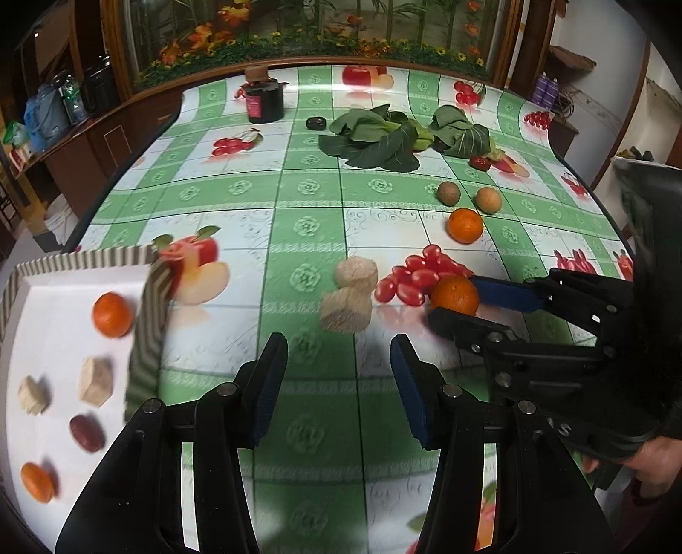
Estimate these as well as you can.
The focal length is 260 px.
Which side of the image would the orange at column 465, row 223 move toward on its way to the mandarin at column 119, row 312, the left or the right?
left

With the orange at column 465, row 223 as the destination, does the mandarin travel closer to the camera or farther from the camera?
farther

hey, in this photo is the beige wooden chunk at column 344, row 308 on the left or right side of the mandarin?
right

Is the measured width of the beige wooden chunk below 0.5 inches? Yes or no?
no

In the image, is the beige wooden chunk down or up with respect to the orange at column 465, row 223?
down

